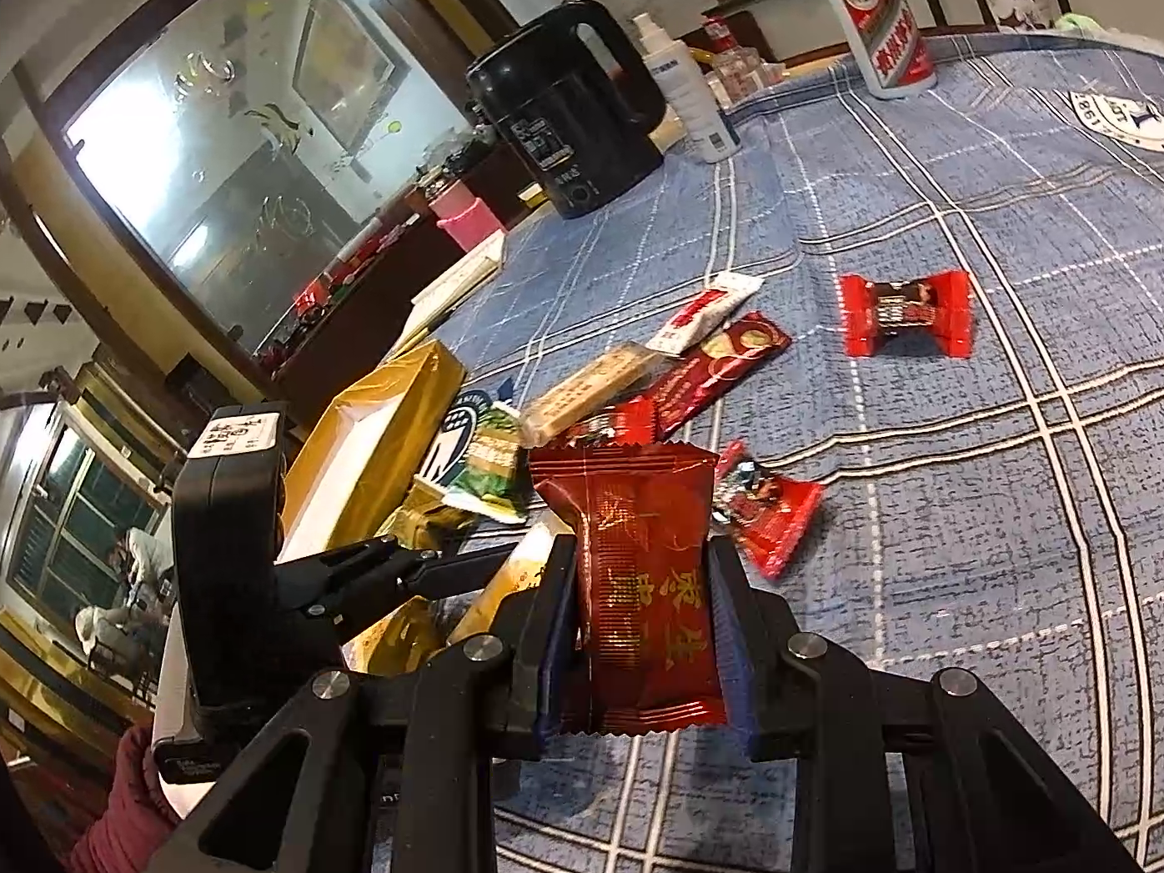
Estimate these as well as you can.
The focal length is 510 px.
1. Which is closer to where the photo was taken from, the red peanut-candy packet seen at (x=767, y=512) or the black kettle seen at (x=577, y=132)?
The red peanut-candy packet
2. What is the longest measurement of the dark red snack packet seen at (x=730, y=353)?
0.075 meters
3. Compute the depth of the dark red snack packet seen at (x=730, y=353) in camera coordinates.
0.252 meters
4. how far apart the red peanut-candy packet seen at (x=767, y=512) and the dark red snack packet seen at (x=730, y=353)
0.099 meters
